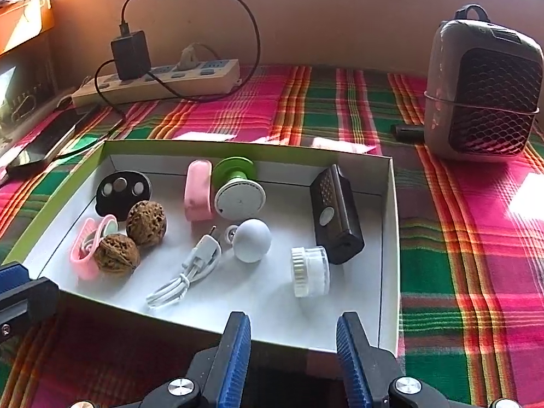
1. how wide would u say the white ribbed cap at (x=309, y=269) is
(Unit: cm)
I'd put it at 1.9 centimetres.
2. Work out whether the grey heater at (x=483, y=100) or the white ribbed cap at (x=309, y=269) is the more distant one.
The grey heater sits farther back.
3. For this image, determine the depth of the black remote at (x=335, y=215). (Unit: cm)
Its depth is about 19.7 centimetres.
